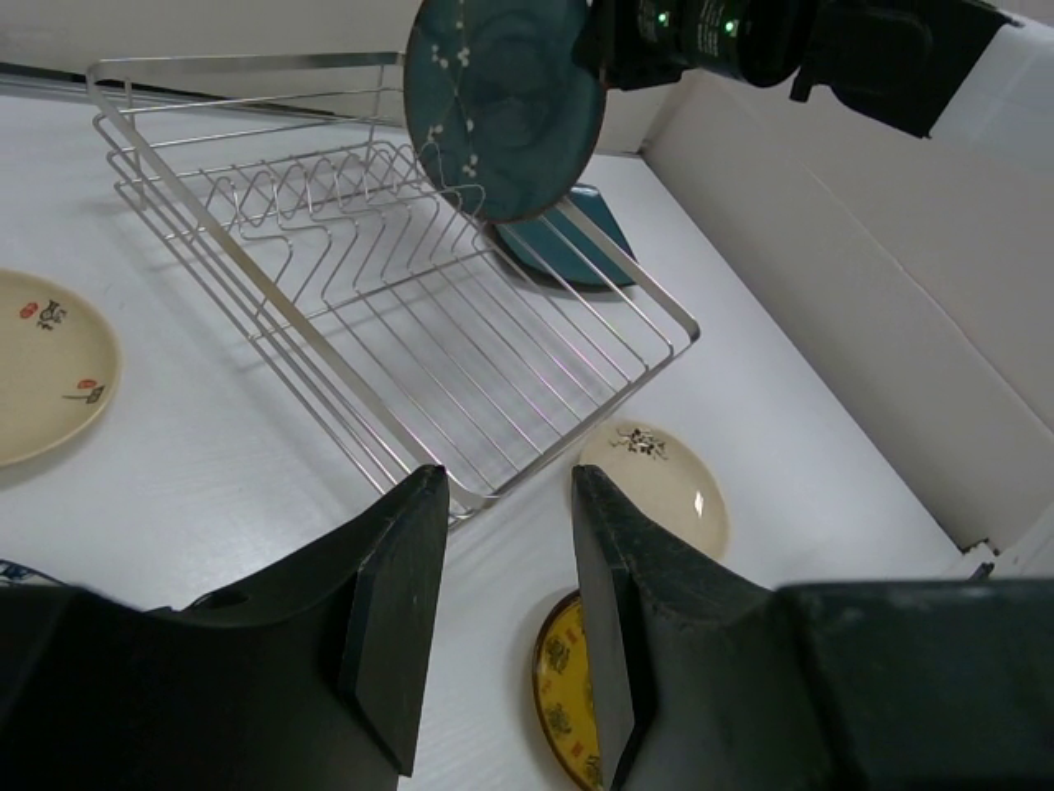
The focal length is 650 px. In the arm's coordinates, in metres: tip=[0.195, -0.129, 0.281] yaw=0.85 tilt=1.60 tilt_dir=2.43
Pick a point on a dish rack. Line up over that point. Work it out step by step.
Dish rack: pixel (422, 346)
Where the gripper would land: (300, 747)
Error right in the picture ≈ 0.032 m
Error up in the picture ≈ 0.316 m
Picture right, in the arm's axes = (cos(yaw), sin(yaw)) = (cos(0.85), sin(0.85)) = (0.660, 0.751)
Picture up, in the arm's axes = (-sin(yaw), cos(yaw)) = (-0.751, 0.660)
Move = error right × picture right + error up × picture up = 0.032 × (0.660, 0.751) + 0.316 × (-0.751, 0.660) = (-0.216, 0.233) m
Goal = tip + move = (0.195, -0.129) + (-0.216, 0.233) = (-0.021, 0.104) m
Distance to move = √((-0.216)² + 0.233²) = 0.318 m
Already lined up (within 0.02 m)? 0.318 ≥ 0.02, so no
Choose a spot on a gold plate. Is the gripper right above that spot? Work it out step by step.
Gold plate: pixel (562, 683)
Where the gripper would land: (300, 747)
Error right in the picture ≈ 0.156 m
Error up in the picture ≈ 0.052 m
Picture right, in the arm's axes = (cos(yaw), sin(yaw)) = (cos(0.85), sin(0.85)) = (0.660, 0.751)
Picture up, in the arm's axes = (-sin(yaw), cos(yaw)) = (-0.751, 0.660)
Move = error right × picture right + error up × picture up = 0.156 × (0.660, 0.751) + 0.052 × (-0.751, 0.660) = (0.064, 0.151) m
Goal = tip + move = (0.195, -0.129) + (0.064, 0.151) = (0.259, 0.022) m
Distance to move = √(0.064² + 0.151²) = 0.164 m
Lined up (within 0.02 m)? 0.164 ≥ 0.02, so no
